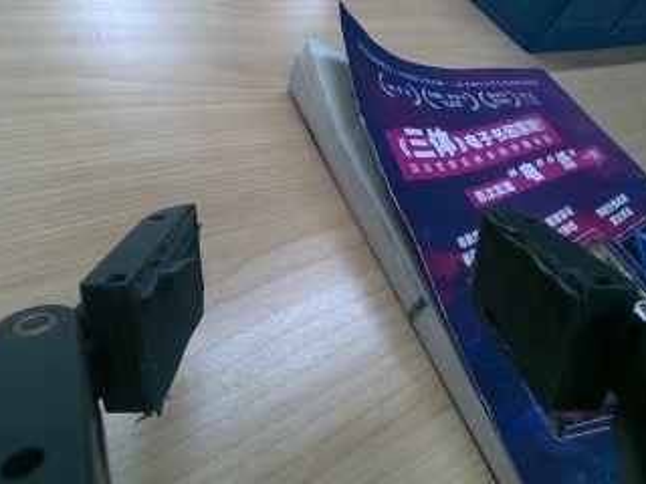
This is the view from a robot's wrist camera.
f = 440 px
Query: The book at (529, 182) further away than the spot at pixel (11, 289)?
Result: yes
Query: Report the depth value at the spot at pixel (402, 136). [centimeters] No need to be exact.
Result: 19 centimeters
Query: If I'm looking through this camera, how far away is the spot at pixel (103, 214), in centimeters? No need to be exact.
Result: 15 centimeters
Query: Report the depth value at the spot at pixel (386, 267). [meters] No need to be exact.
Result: 0.17 meters
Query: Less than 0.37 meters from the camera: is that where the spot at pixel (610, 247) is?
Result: yes
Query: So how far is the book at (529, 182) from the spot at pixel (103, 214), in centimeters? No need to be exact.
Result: 19 centimeters
